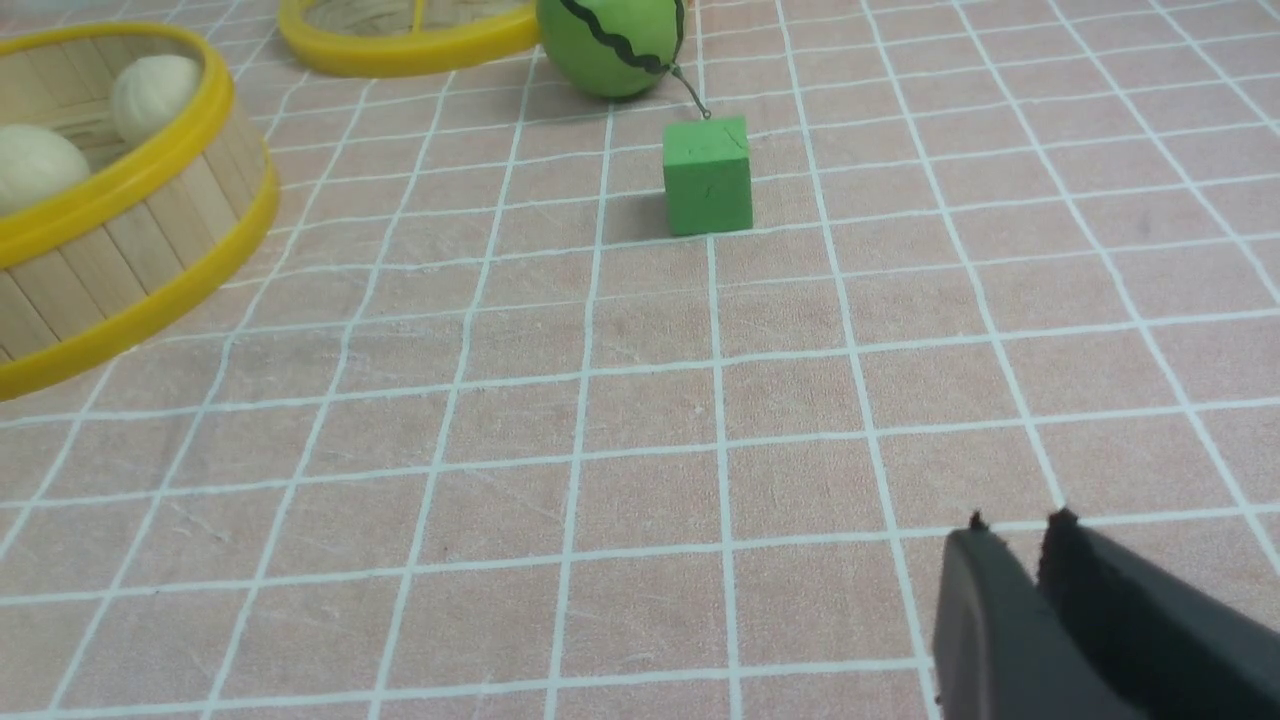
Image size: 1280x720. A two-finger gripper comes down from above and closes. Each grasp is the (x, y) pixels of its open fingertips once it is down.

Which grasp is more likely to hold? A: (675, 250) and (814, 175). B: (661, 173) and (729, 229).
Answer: B

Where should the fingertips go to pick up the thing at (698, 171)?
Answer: [[649, 198], [776, 188]]

